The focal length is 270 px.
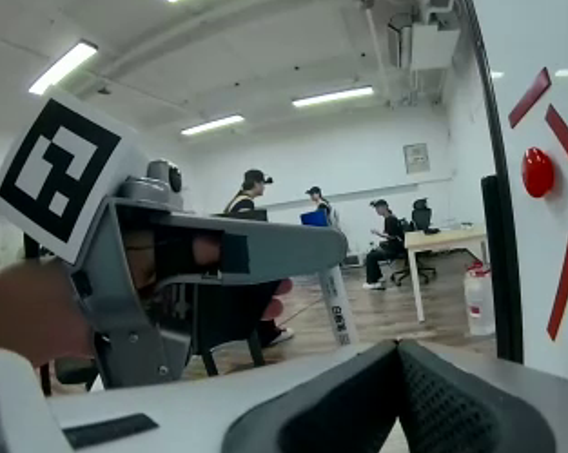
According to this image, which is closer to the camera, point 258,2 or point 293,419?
point 293,419

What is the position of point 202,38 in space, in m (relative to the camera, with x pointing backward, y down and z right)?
(-3.075, -2.177, -1.138)

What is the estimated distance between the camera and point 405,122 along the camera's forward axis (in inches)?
145.97

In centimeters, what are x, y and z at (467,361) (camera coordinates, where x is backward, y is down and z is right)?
(-7.3, 4.8, 5.7)

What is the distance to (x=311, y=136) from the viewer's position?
14.267ft

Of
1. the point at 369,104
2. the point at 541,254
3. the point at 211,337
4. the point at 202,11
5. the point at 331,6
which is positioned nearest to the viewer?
the point at 541,254

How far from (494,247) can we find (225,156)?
204.07 inches

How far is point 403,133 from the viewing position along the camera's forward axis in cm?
373.5

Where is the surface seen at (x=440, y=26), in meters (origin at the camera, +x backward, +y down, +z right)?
(-2.019, -2.060, 1.385)

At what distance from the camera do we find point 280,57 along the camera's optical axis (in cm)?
340.7

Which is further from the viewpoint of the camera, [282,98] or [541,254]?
[282,98]

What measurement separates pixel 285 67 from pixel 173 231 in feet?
13.749

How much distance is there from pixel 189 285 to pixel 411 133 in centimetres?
425.6

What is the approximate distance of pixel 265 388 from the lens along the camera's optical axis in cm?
7.6

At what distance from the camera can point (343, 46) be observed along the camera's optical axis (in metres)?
3.052

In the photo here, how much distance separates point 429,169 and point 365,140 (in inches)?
43.27

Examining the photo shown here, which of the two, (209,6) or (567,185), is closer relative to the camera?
(567,185)

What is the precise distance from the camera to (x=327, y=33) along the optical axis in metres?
2.859

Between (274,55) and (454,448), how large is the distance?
4.029 metres

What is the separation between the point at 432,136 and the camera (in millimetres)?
3552

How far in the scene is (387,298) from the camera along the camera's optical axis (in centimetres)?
307.4

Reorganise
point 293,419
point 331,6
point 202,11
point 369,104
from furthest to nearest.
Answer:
1. point 369,104
2. point 202,11
3. point 331,6
4. point 293,419

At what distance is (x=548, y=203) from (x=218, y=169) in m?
5.325
